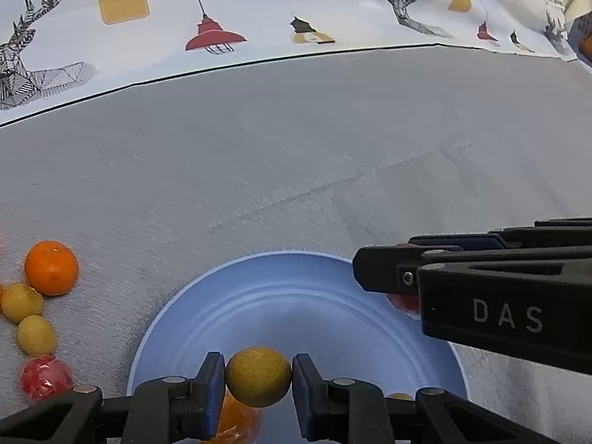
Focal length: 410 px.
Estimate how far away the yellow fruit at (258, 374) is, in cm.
14.3
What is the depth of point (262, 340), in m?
0.253
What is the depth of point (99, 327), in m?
0.247
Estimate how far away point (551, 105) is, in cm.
54.6
